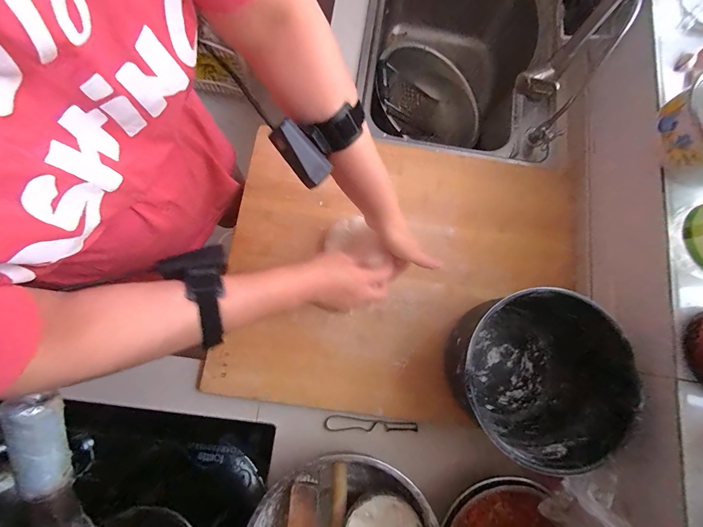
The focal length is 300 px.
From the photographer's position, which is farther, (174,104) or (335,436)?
(335,436)

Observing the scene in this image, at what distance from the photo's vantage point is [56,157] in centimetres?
21.3

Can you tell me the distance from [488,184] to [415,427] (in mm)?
475

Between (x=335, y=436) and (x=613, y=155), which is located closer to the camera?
(x=335, y=436)

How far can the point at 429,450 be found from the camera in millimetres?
507

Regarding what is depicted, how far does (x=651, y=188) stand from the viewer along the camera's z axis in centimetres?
58.7

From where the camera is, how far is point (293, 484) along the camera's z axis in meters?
0.482

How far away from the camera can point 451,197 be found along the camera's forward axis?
59.7 centimetres

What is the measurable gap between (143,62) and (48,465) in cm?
38.1

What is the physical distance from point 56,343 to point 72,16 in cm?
22.2

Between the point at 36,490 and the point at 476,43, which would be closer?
the point at 36,490

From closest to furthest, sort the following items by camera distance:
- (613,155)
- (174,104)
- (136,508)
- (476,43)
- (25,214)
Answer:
(25,214)
(174,104)
(136,508)
(613,155)
(476,43)

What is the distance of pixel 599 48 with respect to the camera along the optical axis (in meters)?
0.610

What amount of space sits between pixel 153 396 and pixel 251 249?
291 millimetres

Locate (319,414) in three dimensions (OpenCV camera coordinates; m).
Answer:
(-0.056, 0.263, 0.527)

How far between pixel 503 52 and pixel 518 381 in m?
0.908

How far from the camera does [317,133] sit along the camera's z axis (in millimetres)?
325

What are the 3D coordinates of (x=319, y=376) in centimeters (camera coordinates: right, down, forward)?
(-5.4, 19.2, 51.5)

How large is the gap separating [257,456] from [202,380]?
0.153 metres

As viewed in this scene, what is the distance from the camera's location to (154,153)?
30.0cm

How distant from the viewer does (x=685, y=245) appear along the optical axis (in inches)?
15.91

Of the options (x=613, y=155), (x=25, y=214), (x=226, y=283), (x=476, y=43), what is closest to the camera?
(x=25, y=214)

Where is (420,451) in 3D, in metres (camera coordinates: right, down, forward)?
(0.115, 0.316, 0.508)
